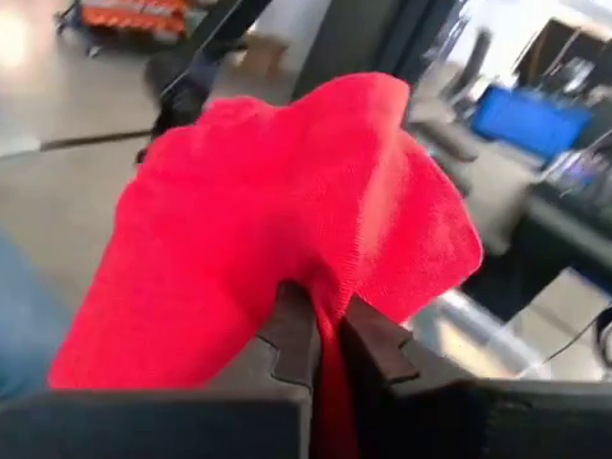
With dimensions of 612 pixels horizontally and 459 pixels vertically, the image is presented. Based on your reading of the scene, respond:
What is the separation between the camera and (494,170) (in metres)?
0.92

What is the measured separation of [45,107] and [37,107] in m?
0.04

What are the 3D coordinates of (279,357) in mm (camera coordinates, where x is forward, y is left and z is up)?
(65, 4, -20)

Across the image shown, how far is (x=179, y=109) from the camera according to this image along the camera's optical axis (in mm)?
481

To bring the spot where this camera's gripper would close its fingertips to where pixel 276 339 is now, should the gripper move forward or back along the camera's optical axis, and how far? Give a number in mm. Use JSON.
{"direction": "back", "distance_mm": 38}

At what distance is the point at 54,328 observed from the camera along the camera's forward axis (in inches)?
22.63

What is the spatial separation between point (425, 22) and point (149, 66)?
12.97 inches

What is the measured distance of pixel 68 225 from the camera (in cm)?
136.0

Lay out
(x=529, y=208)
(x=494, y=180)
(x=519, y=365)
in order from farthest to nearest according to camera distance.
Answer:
(x=494, y=180) > (x=529, y=208) > (x=519, y=365)

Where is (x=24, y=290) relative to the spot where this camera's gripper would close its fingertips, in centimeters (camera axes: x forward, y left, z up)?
(46.3, 41.7, -7.0)

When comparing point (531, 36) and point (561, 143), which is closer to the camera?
point (561, 143)

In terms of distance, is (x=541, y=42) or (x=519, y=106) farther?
(x=541, y=42)

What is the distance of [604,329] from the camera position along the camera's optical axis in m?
1.08

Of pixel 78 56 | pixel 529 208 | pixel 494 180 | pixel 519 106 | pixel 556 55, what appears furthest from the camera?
pixel 556 55

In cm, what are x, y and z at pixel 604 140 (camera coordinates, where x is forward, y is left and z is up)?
(169.8, -119.0, 35.4)

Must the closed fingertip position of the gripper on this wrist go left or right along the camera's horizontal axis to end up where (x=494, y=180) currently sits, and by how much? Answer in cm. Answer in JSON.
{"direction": "right", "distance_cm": 37.5}

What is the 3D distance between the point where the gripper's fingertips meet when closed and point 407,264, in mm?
31

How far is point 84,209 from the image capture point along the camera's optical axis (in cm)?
144.7

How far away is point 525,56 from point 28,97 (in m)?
3.99

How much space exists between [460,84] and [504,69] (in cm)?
90.8

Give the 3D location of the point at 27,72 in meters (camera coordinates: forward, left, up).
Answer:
(2.040, 1.454, 0.822)

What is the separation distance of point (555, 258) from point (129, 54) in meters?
2.95

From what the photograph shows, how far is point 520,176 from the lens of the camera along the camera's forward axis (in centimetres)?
93.0

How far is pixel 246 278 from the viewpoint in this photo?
0.12 metres

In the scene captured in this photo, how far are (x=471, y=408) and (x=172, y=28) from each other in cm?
338.1

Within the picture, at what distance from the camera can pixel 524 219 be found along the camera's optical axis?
25.45 inches

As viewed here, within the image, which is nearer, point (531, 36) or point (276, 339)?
point (276, 339)
